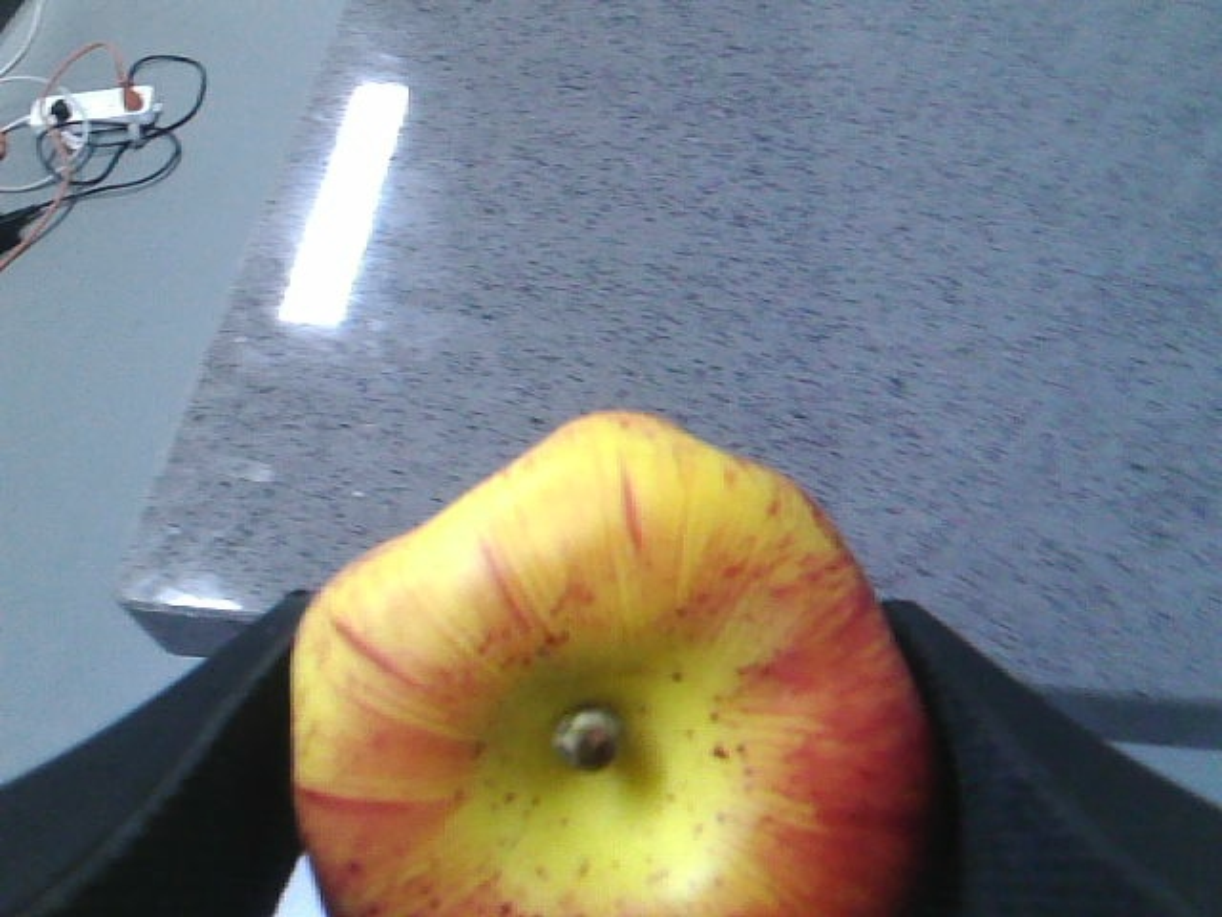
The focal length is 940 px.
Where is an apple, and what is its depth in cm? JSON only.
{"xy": [617, 688], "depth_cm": 9.1}
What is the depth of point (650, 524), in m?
0.09
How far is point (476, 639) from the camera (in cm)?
8.6
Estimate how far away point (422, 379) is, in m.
0.35
